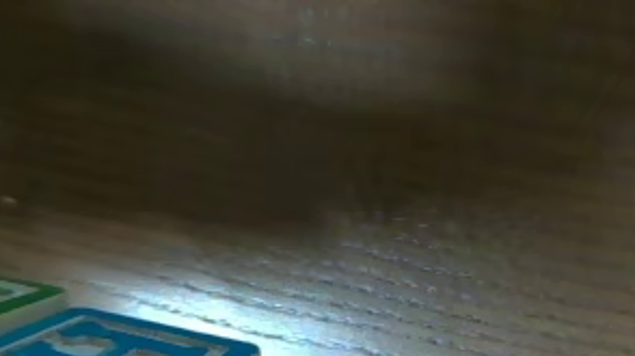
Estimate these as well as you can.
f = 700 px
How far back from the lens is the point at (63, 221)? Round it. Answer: 14 cm
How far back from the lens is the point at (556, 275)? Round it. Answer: 13 cm
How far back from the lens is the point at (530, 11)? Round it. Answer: 13 cm
